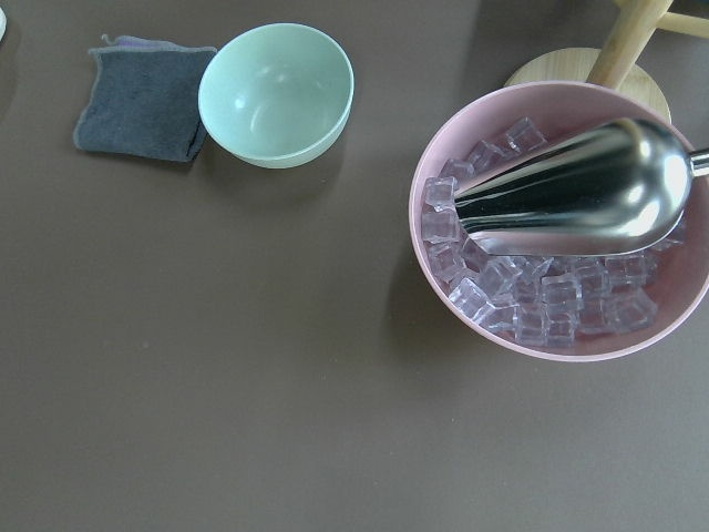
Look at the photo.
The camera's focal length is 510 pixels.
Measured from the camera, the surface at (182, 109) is 19.4 inches away.
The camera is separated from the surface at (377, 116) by 18.9 inches.
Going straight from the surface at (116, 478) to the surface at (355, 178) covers 12.5 inches.
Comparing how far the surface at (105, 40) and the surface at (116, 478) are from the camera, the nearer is the surface at (116, 478).
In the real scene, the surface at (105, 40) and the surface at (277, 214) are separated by 10.9 inches, point to point.
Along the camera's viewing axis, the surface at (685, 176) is 12.6 inches out.
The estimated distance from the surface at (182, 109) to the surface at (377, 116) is 7.4 inches.
